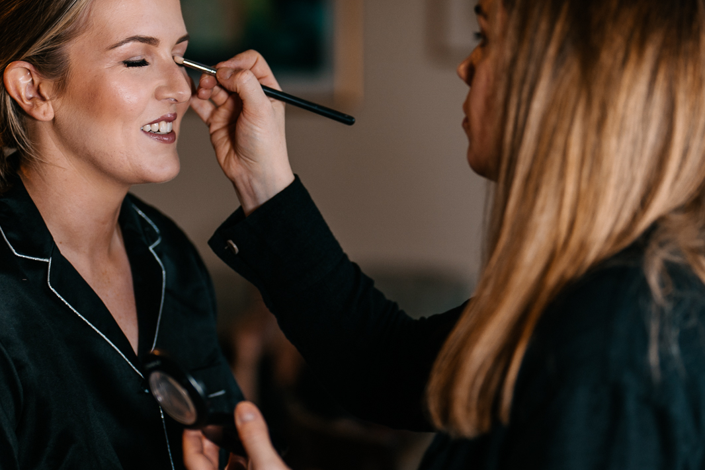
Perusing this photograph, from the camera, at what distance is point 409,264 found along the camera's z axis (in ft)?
11.7

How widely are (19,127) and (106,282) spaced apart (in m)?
0.22

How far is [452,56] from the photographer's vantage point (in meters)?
3.55

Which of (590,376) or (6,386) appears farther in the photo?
(6,386)

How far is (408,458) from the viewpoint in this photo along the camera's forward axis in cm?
303

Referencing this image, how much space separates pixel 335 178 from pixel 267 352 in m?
0.93

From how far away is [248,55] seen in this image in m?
1.26

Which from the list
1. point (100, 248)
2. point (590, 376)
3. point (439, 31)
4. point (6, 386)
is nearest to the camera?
point (590, 376)

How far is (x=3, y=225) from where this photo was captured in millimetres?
1117

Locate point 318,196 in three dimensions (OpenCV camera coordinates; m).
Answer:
(-0.13, -0.15, 3.65)

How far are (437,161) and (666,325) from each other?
2.87m

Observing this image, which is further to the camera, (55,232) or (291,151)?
(291,151)

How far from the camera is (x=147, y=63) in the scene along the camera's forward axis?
120 cm

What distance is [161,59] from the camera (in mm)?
1214

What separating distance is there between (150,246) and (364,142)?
237 cm

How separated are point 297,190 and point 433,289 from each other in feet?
7.27

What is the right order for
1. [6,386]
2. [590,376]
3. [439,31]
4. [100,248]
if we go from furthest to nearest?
[439,31] → [100,248] → [6,386] → [590,376]

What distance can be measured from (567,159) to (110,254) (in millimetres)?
691

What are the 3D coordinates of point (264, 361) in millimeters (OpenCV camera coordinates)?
(-264, 382, 2909)

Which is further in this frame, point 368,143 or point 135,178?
point 368,143

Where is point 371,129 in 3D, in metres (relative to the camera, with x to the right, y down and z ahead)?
(0.07, -0.40, 3.62)

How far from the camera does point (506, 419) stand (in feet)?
2.58

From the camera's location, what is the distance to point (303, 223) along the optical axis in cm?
120
